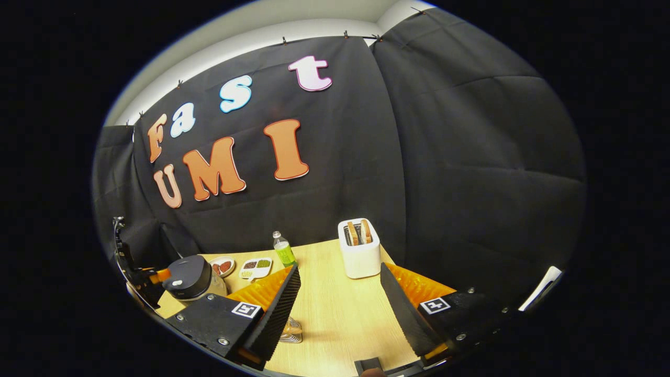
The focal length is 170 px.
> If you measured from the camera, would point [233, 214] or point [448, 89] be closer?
Point [448, 89] is in front.
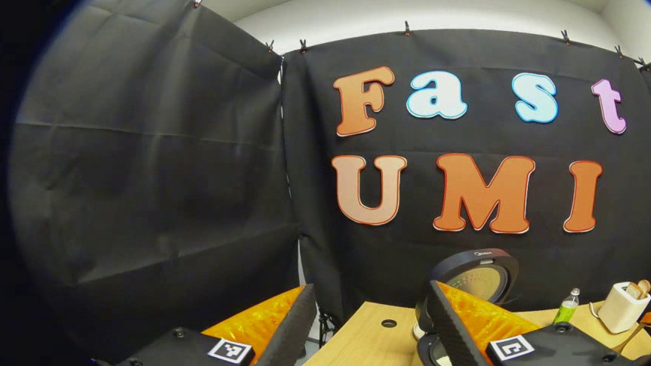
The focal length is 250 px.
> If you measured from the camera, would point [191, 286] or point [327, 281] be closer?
Point [191, 286] is in front.
